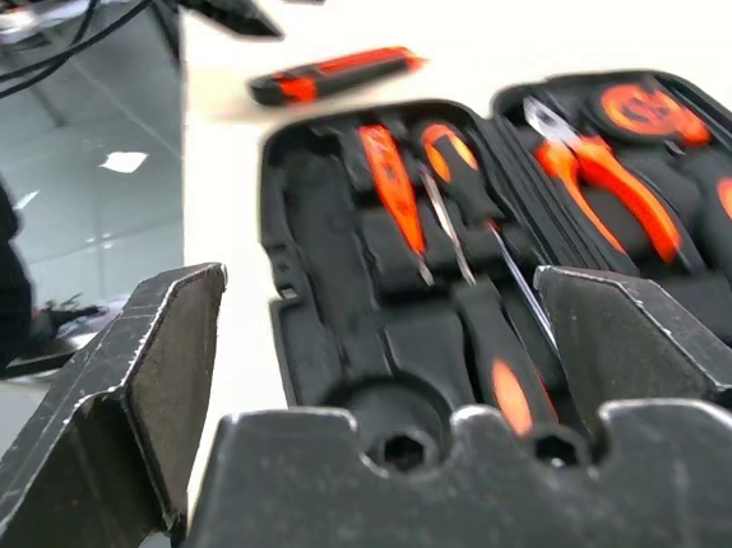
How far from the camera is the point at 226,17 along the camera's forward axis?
366 millimetres

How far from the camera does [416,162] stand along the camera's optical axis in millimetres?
304

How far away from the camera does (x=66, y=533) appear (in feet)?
0.18

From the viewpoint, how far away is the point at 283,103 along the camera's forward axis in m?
0.37

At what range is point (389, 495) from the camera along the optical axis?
0.05m

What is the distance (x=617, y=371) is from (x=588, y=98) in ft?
0.96

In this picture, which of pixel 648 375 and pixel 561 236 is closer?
pixel 648 375

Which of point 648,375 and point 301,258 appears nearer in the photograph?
point 648,375

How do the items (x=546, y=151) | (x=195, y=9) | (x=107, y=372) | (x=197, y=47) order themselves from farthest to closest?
(x=197, y=47) → (x=195, y=9) → (x=546, y=151) → (x=107, y=372)

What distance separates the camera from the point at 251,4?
1.205 ft

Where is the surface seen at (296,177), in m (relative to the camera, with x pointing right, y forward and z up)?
(-0.042, 0.309, 0.059)

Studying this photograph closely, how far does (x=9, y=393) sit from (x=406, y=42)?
16.68 inches

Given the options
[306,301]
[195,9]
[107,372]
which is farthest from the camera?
[195,9]

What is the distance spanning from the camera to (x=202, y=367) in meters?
0.08

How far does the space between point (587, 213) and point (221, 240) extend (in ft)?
0.66

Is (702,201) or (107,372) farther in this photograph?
(702,201)

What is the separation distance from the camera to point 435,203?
276mm

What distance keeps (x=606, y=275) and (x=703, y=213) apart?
0.22 meters

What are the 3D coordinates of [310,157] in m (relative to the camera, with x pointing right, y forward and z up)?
(-0.035, 0.320, 0.074)

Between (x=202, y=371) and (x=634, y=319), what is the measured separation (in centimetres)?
6.6

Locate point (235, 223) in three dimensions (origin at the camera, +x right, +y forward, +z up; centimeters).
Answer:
(-7.8, 30.0, 3.0)

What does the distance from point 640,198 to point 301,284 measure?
0.18m

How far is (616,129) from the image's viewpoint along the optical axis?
0.30m
